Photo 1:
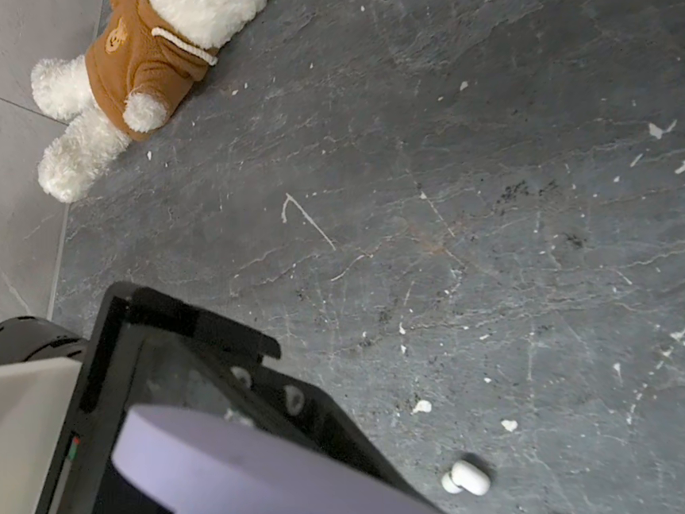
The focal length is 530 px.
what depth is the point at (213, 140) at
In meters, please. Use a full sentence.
The estimated depth of the point at (213, 140) from the camera is 0.546 m.
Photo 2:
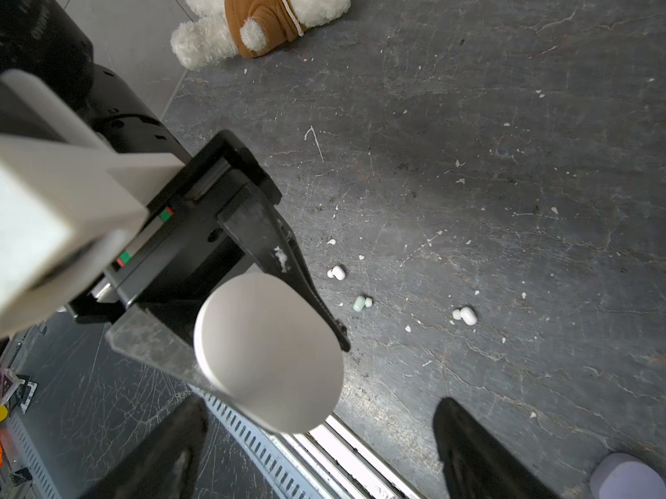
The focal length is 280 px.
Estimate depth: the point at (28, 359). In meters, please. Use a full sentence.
The distance from the camera to the point at (28, 359) is 0.598 m.
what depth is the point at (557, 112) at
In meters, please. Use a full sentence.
In this image, the depth of the point at (557, 112) is roughly 0.372 m.
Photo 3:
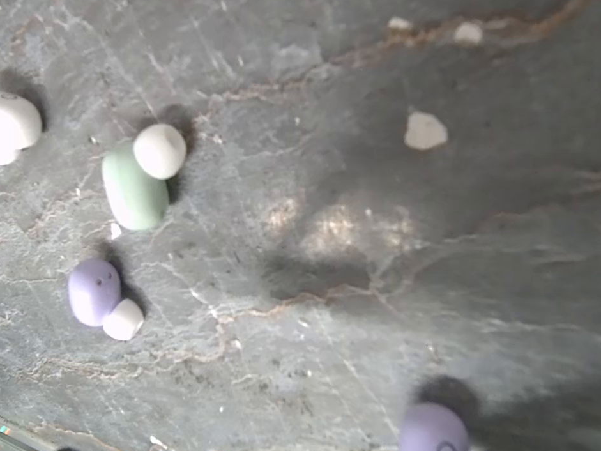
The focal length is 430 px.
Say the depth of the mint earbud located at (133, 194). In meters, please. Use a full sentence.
Looking through the camera, the mint earbud located at (133, 194) is about 0.104 m away.
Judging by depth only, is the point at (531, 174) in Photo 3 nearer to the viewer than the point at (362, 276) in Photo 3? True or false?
True.
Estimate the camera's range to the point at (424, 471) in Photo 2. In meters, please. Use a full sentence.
The depth at the point at (424, 471) in Photo 2 is 0.351 m.
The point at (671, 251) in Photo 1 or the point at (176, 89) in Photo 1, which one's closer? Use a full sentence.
Comparing the point at (176, 89) in Photo 1 and the point at (671, 251) in Photo 1, the smaller distance from the camera belongs to the point at (671, 251) in Photo 1.
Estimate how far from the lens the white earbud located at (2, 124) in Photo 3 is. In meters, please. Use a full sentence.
The camera is separated from the white earbud located at (2, 124) in Photo 3 by 0.119 m.
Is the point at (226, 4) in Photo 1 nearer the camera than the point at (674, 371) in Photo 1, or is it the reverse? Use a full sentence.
Of the two, the point at (226, 4) in Photo 1 and the point at (674, 371) in Photo 1, the one nearest the camera is the point at (674, 371) in Photo 1.
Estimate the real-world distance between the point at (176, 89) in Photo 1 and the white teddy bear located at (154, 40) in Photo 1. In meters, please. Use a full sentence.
A straight line from the point at (176, 89) in Photo 1 to the white teddy bear located at (154, 40) in Photo 1 would be 0.048 m long.
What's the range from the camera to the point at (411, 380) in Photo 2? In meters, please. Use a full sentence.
The distance from the camera to the point at (411, 380) in Photo 2 comes out to 0.372 m.
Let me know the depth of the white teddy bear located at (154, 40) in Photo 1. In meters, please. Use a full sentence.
Seen from the camera, the white teddy bear located at (154, 40) in Photo 1 lies at a depth of 0.484 m.
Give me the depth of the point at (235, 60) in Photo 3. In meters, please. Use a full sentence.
The point at (235, 60) in Photo 3 lies at roughly 0.094 m from the camera.
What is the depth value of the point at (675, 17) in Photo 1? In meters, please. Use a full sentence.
The depth at the point at (675, 17) in Photo 1 is 0.392 m.
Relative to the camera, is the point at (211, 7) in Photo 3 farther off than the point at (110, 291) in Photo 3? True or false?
False.
